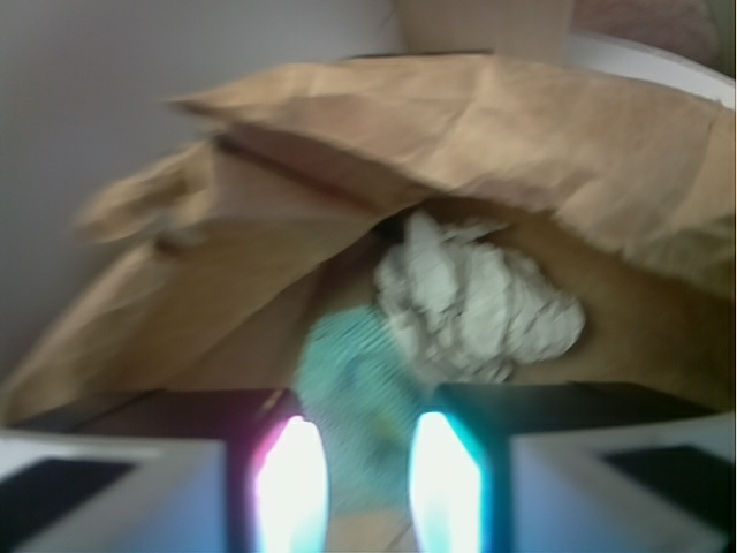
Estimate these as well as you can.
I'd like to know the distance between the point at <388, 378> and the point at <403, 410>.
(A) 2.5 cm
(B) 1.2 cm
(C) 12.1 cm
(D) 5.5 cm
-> B
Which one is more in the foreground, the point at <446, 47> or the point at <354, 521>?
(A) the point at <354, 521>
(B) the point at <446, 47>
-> A
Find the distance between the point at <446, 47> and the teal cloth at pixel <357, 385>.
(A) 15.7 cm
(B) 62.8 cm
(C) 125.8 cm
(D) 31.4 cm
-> A
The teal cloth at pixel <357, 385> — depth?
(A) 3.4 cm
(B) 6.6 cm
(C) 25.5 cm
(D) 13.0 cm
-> D
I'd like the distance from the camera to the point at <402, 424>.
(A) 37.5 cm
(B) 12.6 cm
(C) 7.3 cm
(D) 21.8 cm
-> B
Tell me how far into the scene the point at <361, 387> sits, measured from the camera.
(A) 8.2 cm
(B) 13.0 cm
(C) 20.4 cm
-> B
